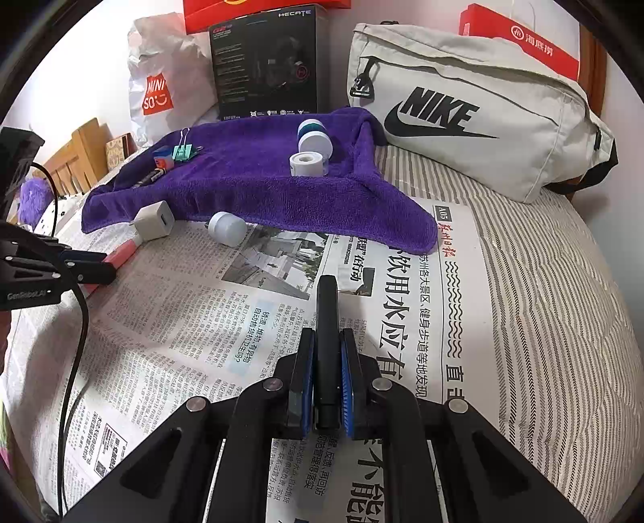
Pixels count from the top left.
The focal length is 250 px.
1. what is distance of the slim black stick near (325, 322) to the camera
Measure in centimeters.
~11.6 cm
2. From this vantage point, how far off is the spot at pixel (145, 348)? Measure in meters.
~0.116 m
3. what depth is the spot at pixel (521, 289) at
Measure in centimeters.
~14.6 cm
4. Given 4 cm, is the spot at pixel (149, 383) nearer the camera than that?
no
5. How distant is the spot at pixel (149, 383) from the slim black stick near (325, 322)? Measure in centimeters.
~10.6 cm
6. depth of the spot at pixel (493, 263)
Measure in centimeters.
~16.2 cm
